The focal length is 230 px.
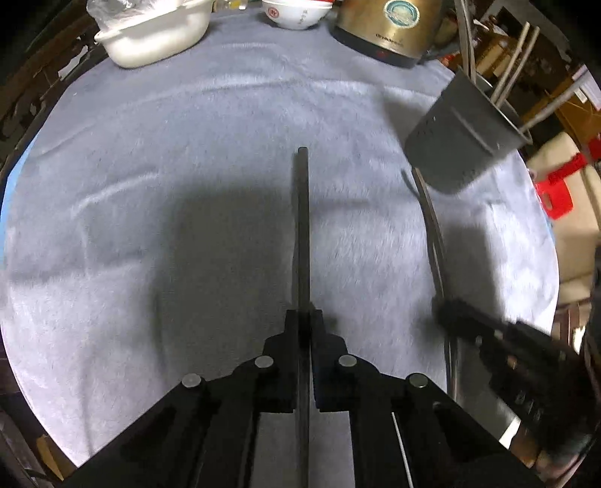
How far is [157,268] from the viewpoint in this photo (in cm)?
12.0

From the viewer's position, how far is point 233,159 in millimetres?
147

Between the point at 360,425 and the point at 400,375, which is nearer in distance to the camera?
the point at 360,425

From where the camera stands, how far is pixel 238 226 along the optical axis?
13.5 cm

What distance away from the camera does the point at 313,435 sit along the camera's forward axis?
0.11 m

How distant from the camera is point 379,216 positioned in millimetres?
153

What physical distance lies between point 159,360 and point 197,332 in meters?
0.03

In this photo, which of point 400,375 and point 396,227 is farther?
point 396,227

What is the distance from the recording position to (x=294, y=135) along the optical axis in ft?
0.53

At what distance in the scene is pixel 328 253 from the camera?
0.460 feet

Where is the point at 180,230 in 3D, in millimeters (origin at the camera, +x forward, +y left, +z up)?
(128, 73, 17)

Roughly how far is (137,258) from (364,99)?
0.809 feet

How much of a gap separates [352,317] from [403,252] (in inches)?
2.33

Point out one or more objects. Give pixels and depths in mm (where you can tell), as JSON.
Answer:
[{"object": "brass kettle", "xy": [390, 29]}, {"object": "grey fluffy cloth", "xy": [169, 169], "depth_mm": 137}, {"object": "thin dark metal utensil handle", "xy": [302, 225], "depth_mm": 141}, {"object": "plastic bag", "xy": [120, 10]}, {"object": "holder", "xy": [462, 138], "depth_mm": 111}, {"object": "white bowl", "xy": [296, 13]}]

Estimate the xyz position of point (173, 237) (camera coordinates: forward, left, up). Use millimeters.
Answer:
(126, 78, 12)

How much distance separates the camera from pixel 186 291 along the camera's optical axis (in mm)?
120

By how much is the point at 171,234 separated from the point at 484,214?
0.28 metres

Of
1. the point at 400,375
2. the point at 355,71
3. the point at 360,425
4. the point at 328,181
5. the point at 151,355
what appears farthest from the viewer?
the point at 355,71
